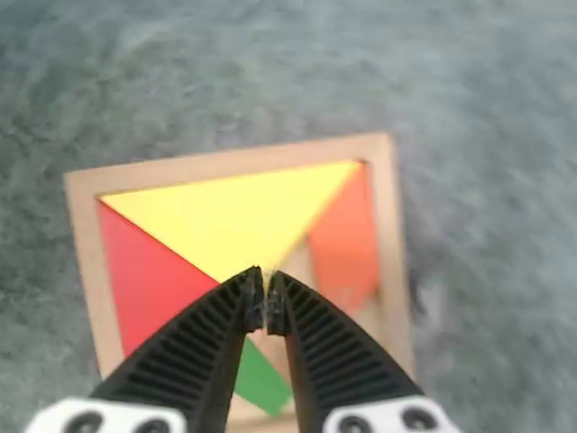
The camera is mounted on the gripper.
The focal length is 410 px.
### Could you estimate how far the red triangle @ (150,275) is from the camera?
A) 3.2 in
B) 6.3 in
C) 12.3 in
B

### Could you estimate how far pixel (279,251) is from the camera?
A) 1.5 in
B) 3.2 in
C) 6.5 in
C

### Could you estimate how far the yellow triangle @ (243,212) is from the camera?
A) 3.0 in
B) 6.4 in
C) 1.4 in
B

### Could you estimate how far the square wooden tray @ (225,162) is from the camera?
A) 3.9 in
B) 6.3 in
B

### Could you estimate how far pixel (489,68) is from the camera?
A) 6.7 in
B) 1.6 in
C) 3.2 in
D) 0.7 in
A

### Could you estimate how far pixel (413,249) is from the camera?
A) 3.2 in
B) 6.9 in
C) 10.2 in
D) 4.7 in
B

